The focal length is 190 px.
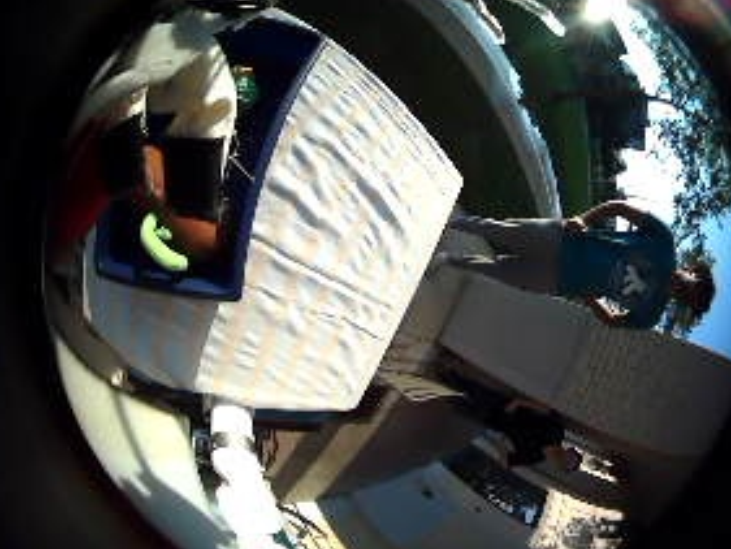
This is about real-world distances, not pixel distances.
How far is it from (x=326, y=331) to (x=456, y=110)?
2.099 metres

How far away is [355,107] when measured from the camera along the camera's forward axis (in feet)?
0.987

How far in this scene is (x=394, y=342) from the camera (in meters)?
1.547

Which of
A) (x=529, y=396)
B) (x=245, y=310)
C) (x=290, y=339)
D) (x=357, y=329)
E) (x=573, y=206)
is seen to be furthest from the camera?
(x=573, y=206)

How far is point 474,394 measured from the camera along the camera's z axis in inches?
57.57

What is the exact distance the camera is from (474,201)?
164.8 cm

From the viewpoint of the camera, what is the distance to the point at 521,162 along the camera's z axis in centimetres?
188.7

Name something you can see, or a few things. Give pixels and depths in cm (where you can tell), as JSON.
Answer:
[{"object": "white cloth", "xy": [342, 232], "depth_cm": 36.3}, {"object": "blue container", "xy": [271, 115], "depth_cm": 18.8}, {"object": "orange toy", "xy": [199, 232]}, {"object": "green toy", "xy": [162, 240]}, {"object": "lawn", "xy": [464, 110], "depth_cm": 136.0}]

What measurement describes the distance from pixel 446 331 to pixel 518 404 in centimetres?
97.1

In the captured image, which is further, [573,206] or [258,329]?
[573,206]

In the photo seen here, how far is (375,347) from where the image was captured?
470 millimetres

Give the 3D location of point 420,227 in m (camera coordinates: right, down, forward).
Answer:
(0.130, -0.112, 0.449)

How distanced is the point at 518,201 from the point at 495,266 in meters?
1.925

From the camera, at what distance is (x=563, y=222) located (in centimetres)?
62.2

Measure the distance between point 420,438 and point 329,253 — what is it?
301.7cm

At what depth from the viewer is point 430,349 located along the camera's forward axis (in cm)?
180.2

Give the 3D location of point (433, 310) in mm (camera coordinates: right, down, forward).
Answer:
(596, 336, 1674)

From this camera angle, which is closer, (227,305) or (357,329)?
(227,305)
